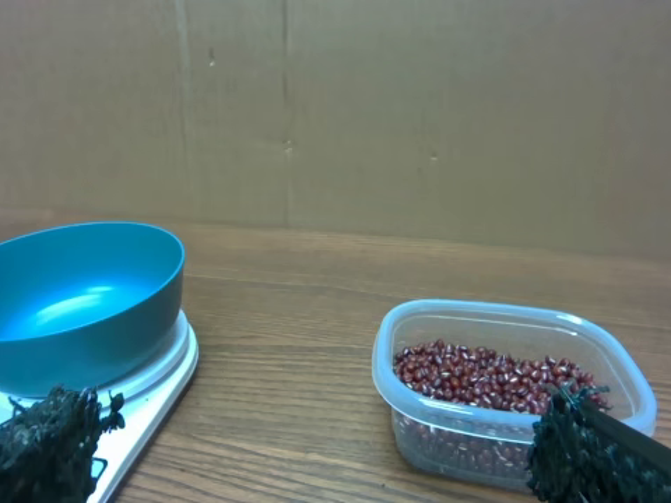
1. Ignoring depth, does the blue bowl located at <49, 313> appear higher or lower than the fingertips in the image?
higher
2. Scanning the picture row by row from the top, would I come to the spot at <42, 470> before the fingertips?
no
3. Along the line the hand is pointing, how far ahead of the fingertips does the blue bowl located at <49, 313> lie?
246 millimeters
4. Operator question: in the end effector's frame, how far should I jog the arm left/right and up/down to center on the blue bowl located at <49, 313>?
left: 230 millimeters, down: 134 millimeters
